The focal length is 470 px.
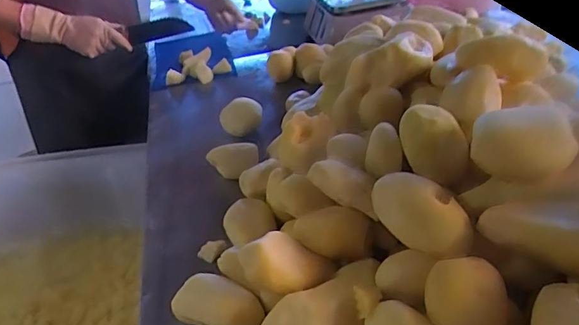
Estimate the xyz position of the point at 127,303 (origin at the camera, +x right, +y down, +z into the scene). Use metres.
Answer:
(-0.365, 0.317, 1.052)

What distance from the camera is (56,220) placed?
121.7 centimetres

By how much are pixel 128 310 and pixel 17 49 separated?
62.4 cm

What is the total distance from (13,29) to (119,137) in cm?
30.6

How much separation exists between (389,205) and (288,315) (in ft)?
0.42

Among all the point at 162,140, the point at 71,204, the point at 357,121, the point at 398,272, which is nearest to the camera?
the point at 398,272

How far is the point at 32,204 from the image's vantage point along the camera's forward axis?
47.95 inches

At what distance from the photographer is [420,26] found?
22.97 inches

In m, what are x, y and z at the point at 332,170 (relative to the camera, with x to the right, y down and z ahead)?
(0.043, 0.008, 0.468)

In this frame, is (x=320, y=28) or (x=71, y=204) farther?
(x=71, y=204)

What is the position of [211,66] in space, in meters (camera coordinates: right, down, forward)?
(-0.171, -0.213, 1.039)

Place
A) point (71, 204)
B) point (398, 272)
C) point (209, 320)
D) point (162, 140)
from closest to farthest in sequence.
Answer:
1. point (398, 272)
2. point (209, 320)
3. point (162, 140)
4. point (71, 204)

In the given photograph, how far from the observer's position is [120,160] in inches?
44.39

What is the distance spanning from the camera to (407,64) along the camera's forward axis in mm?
537

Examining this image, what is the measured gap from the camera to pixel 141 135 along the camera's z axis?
1079 millimetres

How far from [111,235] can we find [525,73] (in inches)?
40.80

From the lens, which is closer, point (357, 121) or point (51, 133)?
point (357, 121)

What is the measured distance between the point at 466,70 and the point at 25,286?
3.936 ft

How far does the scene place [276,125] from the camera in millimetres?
760

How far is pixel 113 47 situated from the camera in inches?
40.60

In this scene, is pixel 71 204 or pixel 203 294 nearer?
pixel 203 294

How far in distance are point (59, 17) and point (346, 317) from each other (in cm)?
88.2

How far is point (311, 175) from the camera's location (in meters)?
0.48
